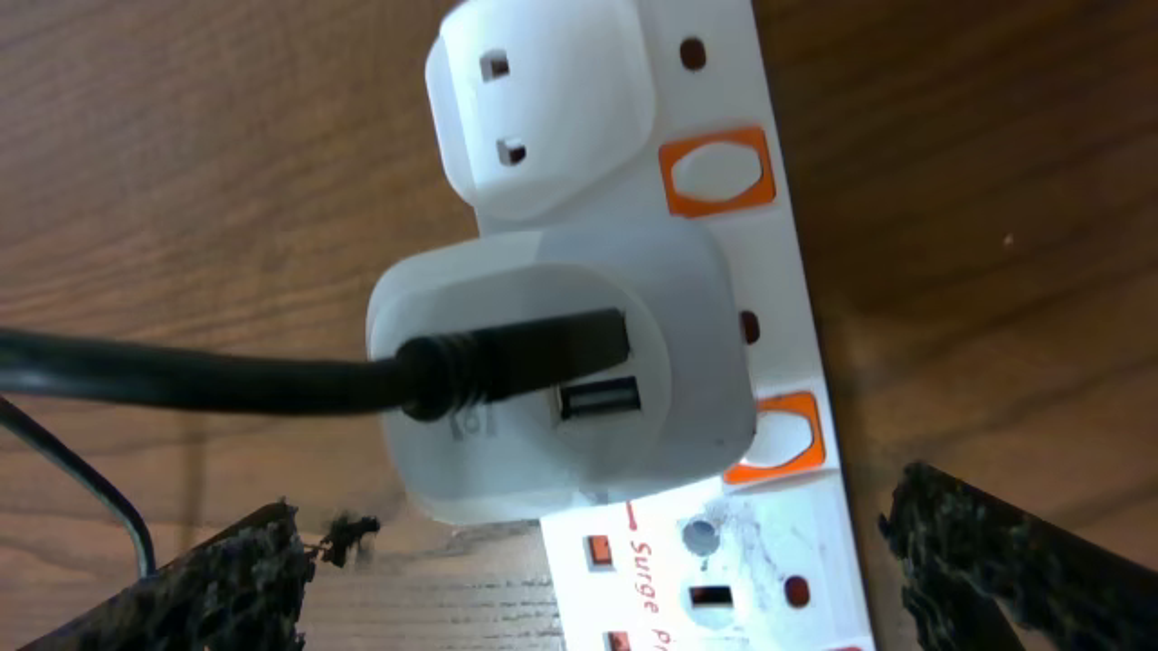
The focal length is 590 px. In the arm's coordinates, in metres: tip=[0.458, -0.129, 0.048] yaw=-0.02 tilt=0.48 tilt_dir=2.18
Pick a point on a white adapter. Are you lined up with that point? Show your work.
White adapter: at (608, 440)
Where the gripper would land: (576, 532)
Offset right in the picture ≈ 0.006 m
Offset up in the picture ≈ 0.016 m
Picture right, in the arm's axes = (cos(yaw), sin(yaw)) = (cos(-0.02), sin(-0.02)) = (1.000, -0.020)
Picture up, in the arm's axes = (-sin(yaw), cos(yaw)) = (0.020, 1.000)
Move = offset right × picture right + offset up × picture up = 0.006 × (1.000, -0.020) + 0.016 × (0.020, 1.000) = (0.006, 0.016) m
Target = tip + move = (0.458, -0.129) + (0.006, 0.016) = (0.464, -0.113) m
Distance to move = √(0.006² + 0.016²) = 0.017 m
Lined up (within 0.02 m)? 0.017 < 0.02, so yes
